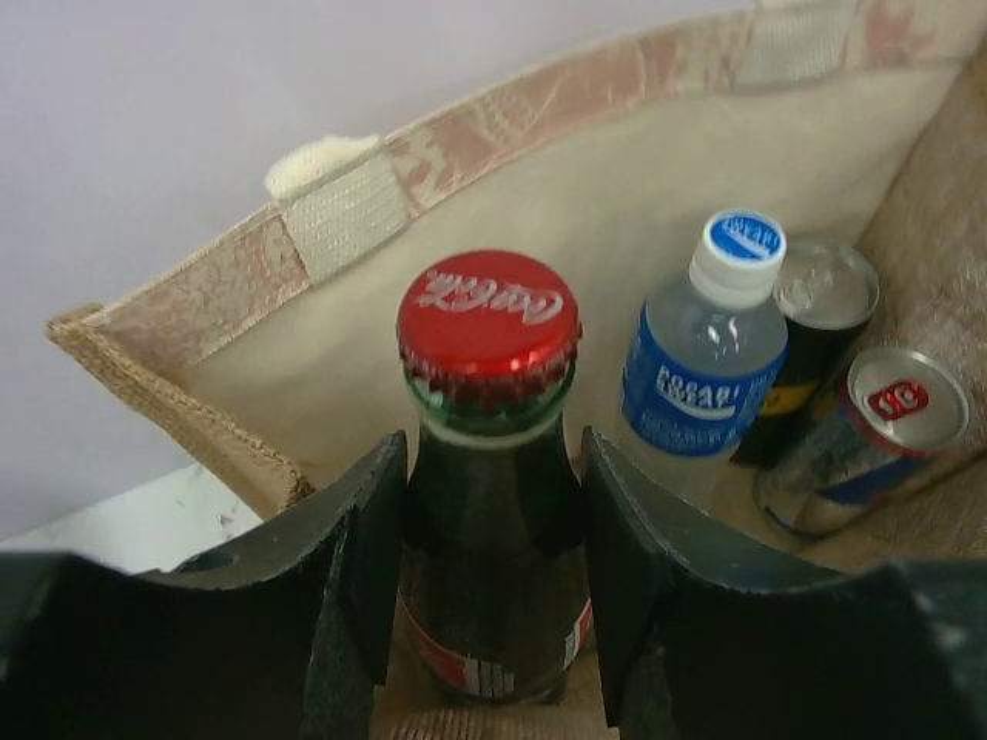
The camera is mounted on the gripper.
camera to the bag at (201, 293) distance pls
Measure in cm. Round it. Roughly 18 centimeters from the viewpoint.
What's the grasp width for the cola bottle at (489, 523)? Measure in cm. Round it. roughly 3 centimeters
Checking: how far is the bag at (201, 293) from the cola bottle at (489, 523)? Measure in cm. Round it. They're about 12 centimeters apart.
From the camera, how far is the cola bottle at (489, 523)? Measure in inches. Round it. Around 4 inches.
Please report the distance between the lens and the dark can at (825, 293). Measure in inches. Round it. The dark can at (825, 293) sits about 11 inches away.
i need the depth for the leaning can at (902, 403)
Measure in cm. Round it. I'd say 26 centimeters.
